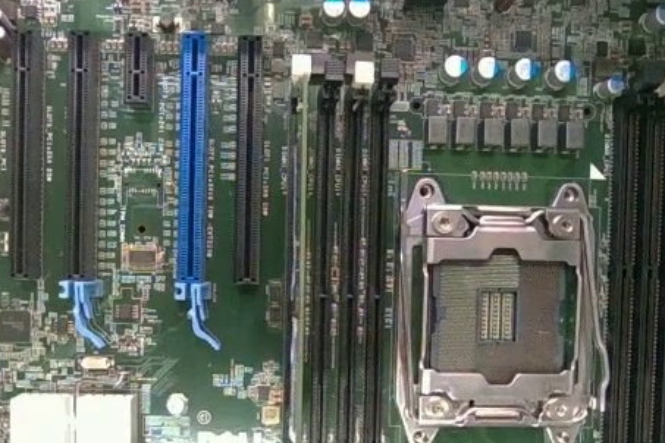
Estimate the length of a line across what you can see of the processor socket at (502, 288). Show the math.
Physical size ≈ 8.3 cm
Edges: (501, 424), (503, 207)
Size in pixels = √((503 - 501)² + (424 - 207)²) = 217 px
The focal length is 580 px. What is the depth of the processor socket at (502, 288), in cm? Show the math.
Depth = focal length × physical size / size in pixels = 580 × 8.3 / 217 = 22.2 cm
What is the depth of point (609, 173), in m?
0.224
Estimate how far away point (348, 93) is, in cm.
21.4
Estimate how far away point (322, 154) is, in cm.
21.8
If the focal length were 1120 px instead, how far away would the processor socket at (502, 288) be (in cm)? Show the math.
Depth = focal length × physical size / size in pixels = 1120 × 8.3 / 217 = 42.8 cm
